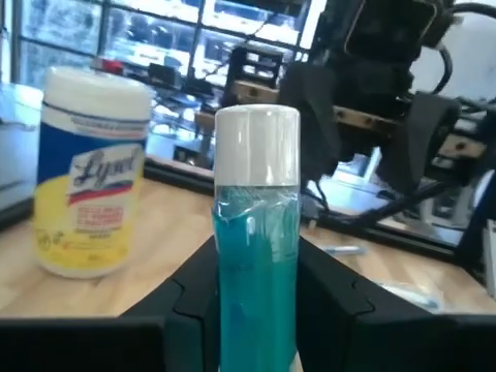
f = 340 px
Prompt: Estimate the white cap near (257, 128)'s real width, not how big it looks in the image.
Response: 0.022 metres

